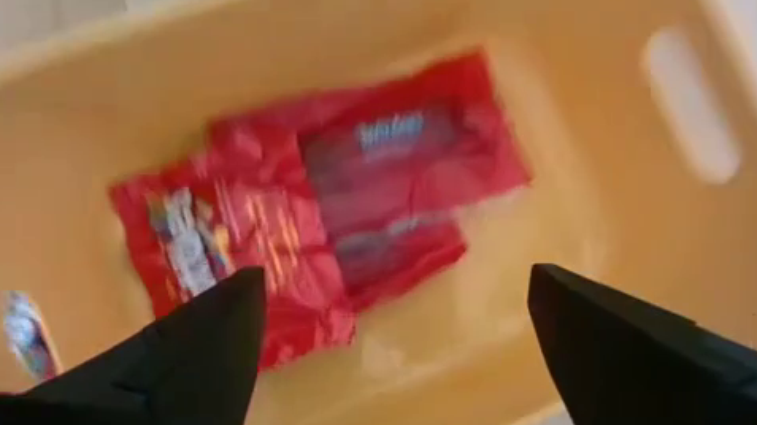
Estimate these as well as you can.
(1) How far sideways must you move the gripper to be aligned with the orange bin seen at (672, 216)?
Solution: Right 10.0 cm.
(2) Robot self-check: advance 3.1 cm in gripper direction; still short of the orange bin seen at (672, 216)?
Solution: Yes.
